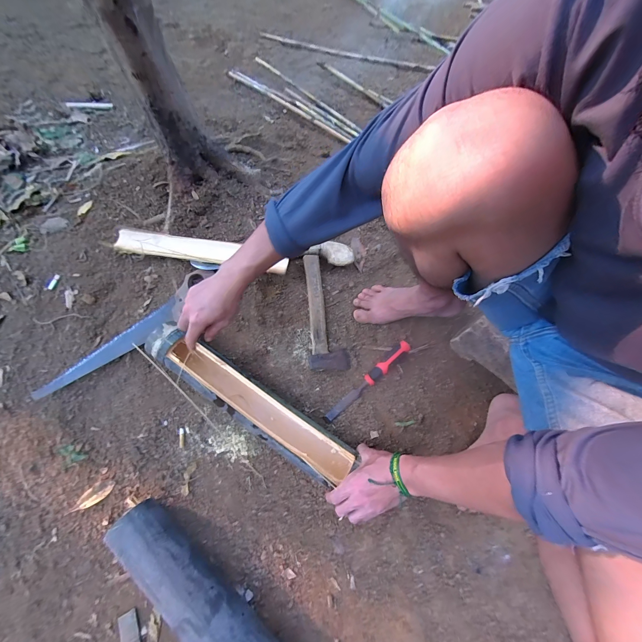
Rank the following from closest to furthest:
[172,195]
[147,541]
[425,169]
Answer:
[425,169] → [147,541] → [172,195]

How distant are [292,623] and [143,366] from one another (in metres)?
0.540

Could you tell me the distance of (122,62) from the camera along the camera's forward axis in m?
0.482

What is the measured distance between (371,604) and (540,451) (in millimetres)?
432

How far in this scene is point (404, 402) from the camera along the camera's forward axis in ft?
1.951

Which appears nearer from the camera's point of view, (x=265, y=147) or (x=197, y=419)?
(x=197, y=419)

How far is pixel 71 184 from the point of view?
0.802 metres

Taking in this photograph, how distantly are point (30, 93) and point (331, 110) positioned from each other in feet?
3.788

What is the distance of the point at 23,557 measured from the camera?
48.8 cm

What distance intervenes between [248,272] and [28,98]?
140.2 centimetres

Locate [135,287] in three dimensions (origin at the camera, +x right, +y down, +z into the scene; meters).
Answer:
(-0.427, -0.078, 0.646)

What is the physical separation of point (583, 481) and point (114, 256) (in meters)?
0.878

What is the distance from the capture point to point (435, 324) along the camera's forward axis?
667 mm

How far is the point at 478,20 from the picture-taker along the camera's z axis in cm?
21.9

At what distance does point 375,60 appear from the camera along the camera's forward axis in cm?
123.9

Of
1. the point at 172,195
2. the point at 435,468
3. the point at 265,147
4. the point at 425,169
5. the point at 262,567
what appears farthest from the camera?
the point at 265,147

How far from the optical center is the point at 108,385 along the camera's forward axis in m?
0.598

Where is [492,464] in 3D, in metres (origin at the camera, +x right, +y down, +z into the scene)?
(0.184, 0.154, 0.301)

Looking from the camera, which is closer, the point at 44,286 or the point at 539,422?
the point at 539,422

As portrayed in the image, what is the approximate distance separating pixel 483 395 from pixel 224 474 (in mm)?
559

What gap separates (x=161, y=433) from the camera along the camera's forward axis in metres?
0.561

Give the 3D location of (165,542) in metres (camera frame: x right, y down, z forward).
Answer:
(-0.247, 0.353, 0.446)

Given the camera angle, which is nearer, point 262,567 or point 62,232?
point 262,567
